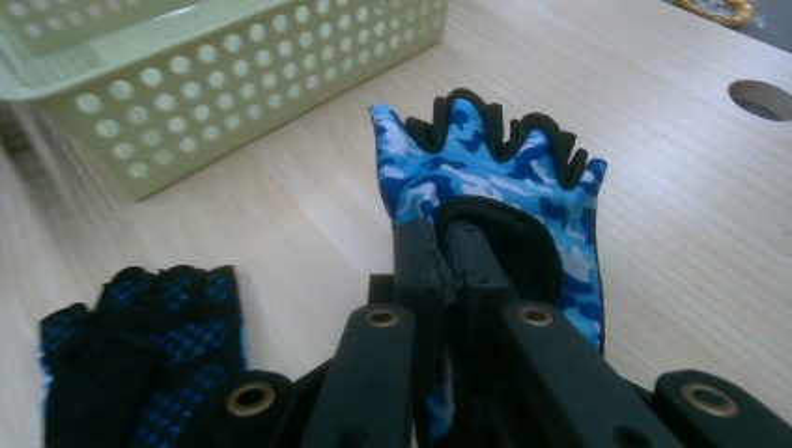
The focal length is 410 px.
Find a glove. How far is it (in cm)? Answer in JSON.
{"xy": [139, 355], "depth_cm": 17.6}
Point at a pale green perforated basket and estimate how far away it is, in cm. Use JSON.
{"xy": [163, 79], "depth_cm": 20.2}
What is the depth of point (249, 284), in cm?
21.1
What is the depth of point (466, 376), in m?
0.08
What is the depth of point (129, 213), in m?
0.24
